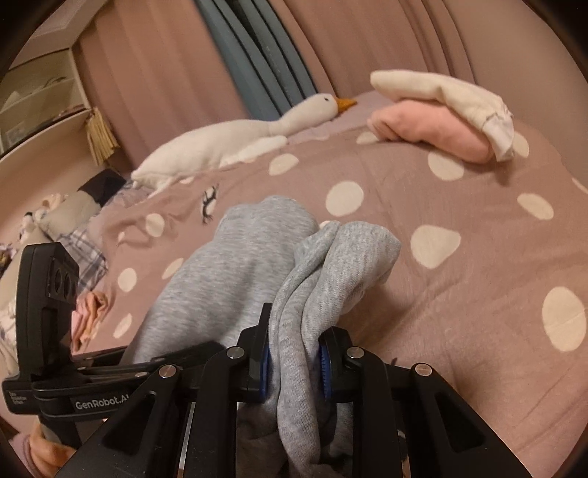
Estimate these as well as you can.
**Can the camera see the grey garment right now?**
Yes

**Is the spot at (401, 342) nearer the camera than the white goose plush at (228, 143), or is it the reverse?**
It's the spot at (401, 342).

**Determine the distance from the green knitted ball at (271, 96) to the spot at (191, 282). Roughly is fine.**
I can't spot any green knitted ball.

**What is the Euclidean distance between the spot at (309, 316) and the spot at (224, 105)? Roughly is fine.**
130cm

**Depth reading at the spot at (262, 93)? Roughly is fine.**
Somewhere near 95cm.

